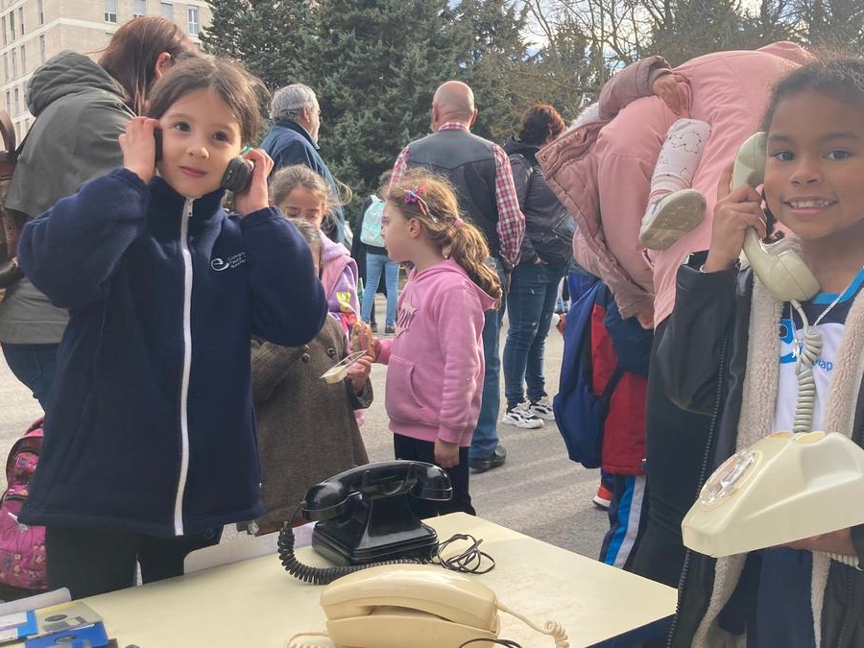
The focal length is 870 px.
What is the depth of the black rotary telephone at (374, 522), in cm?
184.5
